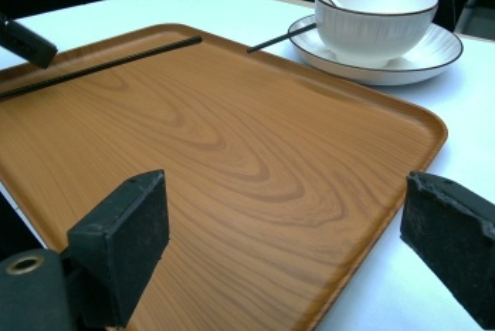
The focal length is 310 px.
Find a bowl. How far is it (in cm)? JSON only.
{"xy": [372, 29], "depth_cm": 26.8}
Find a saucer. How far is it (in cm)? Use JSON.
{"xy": [436, 51], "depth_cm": 33.3}
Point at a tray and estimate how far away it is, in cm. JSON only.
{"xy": [285, 149], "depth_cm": 23.2}
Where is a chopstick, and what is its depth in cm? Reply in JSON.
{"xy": [195, 40], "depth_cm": 38.2}
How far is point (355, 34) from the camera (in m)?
0.278
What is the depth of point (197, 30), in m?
0.393
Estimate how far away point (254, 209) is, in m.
0.189
